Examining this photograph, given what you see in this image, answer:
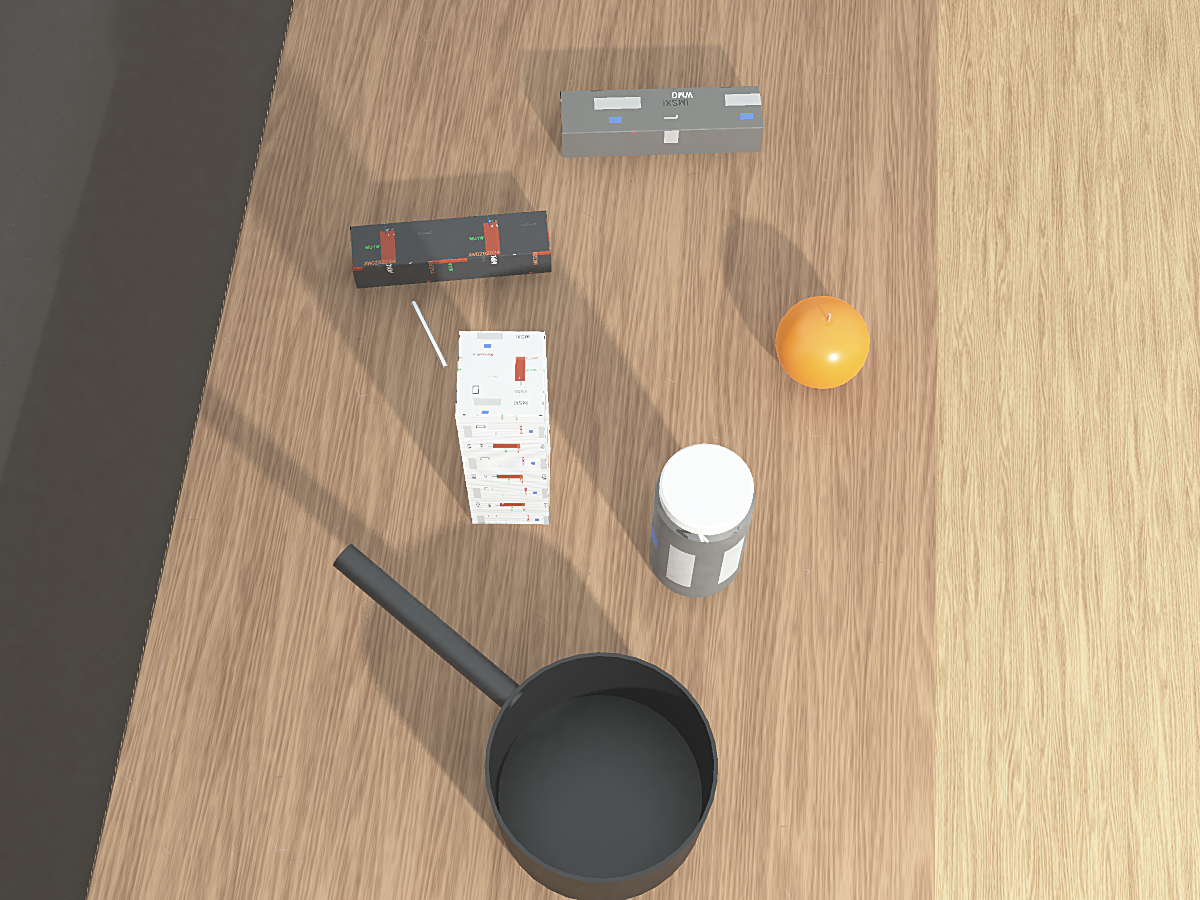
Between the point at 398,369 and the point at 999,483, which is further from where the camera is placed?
the point at 999,483

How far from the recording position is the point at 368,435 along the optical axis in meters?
1.37

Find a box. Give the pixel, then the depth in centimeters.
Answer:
(504, 425), 117.1 centimeters

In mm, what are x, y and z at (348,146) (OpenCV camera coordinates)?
(-239, -288, 1506)

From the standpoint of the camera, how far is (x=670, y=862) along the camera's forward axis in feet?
3.73

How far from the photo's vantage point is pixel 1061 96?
2.40m

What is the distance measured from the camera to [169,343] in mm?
2000

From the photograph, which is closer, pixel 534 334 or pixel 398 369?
pixel 534 334

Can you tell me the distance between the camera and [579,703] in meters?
1.27

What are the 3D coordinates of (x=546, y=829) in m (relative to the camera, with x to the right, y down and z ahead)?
(-0.041, 0.293, 1.224)

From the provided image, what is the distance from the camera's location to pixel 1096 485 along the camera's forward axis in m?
2.12

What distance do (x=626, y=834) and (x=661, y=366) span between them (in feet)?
1.36

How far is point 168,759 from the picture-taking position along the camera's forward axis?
1250mm

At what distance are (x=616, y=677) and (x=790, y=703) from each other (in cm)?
14.9

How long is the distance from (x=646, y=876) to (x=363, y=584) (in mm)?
298

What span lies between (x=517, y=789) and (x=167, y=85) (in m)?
1.07

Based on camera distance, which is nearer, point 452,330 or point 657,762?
point 657,762

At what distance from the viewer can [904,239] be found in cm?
146.6
